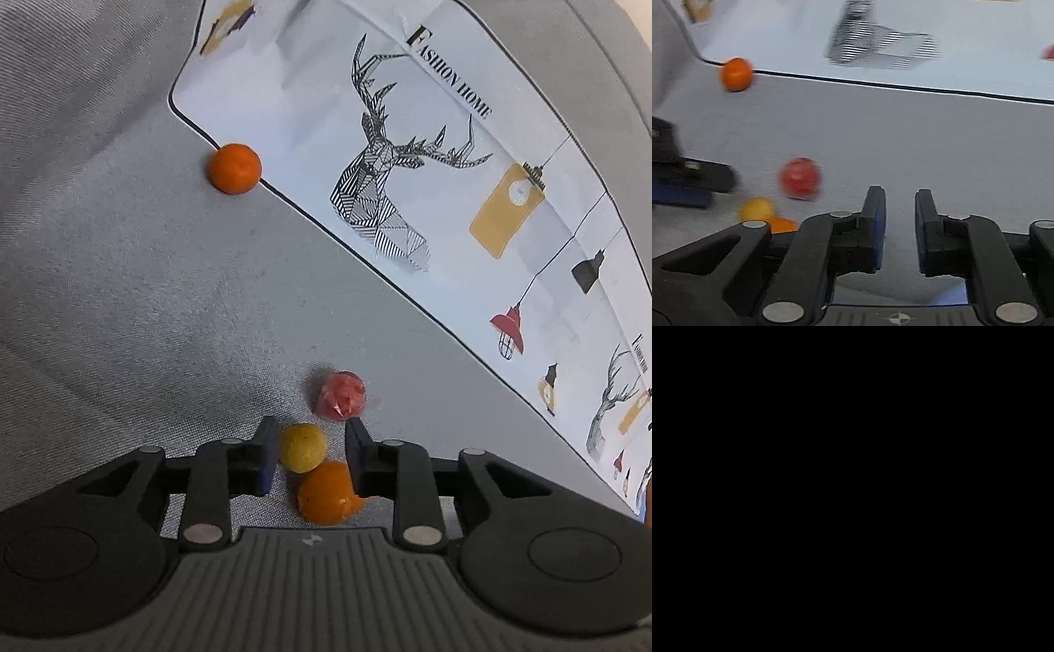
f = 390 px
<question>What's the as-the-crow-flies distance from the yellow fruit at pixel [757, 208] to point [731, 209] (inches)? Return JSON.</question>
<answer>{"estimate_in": 1.6}</answer>
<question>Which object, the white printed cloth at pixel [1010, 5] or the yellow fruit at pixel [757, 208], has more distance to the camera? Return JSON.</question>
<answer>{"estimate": "white printed cloth"}</answer>
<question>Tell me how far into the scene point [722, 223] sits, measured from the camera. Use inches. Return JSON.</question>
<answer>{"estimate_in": 11.6}</answer>
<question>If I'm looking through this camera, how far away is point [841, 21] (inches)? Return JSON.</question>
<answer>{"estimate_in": 17.4}</answer>
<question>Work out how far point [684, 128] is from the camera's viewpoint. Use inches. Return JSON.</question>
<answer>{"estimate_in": 15.0}</answer>
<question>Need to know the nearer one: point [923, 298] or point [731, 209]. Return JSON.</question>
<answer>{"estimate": "point [923, 298]"}</answer>
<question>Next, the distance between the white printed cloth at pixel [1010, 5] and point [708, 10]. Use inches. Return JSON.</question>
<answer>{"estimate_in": 14.2}</answer>
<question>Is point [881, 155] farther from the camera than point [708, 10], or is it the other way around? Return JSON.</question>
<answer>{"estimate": "point [708, 10]"}</answer>
